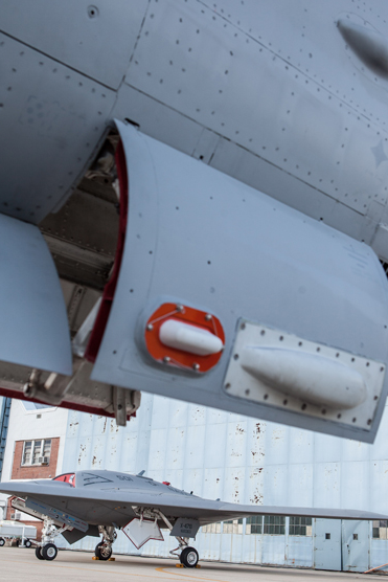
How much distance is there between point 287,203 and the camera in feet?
11.4

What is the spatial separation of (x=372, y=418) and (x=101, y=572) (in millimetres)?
12913

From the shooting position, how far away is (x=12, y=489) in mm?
17682

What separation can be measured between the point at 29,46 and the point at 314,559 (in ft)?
79.6

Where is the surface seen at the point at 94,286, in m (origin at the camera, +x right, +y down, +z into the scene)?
(-0.58, -0.03, 3.85)

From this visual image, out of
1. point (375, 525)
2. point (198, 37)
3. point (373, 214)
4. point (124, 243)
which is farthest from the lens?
point (375, 525)

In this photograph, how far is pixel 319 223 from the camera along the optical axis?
11.6 ft

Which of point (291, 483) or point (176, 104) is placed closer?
point (176, 104)

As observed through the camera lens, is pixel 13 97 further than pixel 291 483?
No

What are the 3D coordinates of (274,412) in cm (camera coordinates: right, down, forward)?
(35, 52, 285)

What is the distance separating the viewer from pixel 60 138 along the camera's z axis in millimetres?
2844

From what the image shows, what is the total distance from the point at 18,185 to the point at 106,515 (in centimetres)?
1766

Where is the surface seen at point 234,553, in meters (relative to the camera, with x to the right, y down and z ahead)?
(1.59, 10.12, 26.02)

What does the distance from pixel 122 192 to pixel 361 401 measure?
146 cm

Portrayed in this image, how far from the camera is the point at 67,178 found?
2974mm

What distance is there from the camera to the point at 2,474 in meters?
35.3

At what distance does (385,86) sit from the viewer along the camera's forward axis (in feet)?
12.7

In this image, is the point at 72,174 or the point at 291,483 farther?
the point at 291,483

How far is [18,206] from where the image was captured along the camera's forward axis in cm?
295

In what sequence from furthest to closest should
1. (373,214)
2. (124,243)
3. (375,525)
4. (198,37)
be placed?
1. (375,525)
2. (373,214)
3. (198,37)
4. (124,243)

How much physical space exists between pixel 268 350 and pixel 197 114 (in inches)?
45.7

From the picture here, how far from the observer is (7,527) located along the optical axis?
29321 mm

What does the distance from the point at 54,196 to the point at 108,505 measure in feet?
55.2
